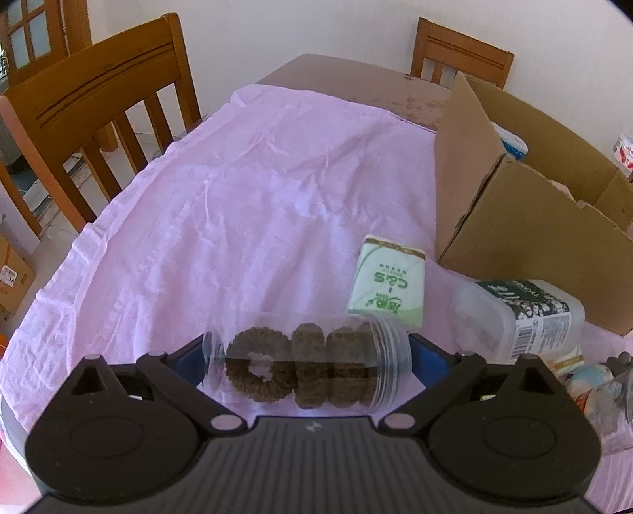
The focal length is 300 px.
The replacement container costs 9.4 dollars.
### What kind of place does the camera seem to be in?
It looks like an indoor dining area with a table and wooden chairs.

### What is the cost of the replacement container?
9.4 dollars

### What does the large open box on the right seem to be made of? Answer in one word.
Cardboard

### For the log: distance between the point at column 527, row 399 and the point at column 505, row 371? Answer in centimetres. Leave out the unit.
2.4

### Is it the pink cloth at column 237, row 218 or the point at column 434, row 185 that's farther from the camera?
point at column 434, row 185

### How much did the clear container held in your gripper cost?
I can't tell its price from the photo.

